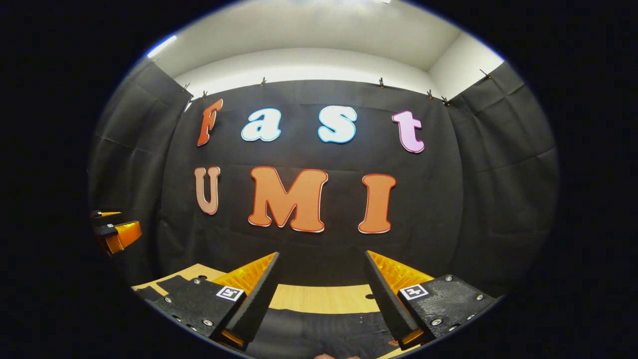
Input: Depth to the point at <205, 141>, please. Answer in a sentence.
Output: The camera sees the point at <205, 141> at a depth of 69.7 cm.
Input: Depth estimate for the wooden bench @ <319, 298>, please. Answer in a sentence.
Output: In this image, the depth of the wooden bench @ <319, 298> is roughly 56.1 cm.
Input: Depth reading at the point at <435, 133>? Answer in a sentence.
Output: From where the picture was taken, the point at <435, 133> is about 76.3 cm away.
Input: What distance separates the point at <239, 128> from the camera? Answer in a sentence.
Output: The distance from the camera to the point at <239, 128> is 70.0 cm.
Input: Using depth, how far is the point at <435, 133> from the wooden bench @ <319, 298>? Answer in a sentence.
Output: The segment joining the point at <435, 133> and the wooden bench @ <319, 298> has a length of 122.2 cm.
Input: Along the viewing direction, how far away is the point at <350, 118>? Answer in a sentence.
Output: As far as I can tell, the point at <350, 118> is 74.3 cm from the camera.
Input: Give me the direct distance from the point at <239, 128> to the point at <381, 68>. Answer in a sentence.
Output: The point at <381, 68> lies at a distance from the point at <239, 128> of about 121.6 cm.
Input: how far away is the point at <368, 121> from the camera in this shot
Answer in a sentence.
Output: Along the camera's viewing axis, the point at <368, 121> is 74.2 cm out.
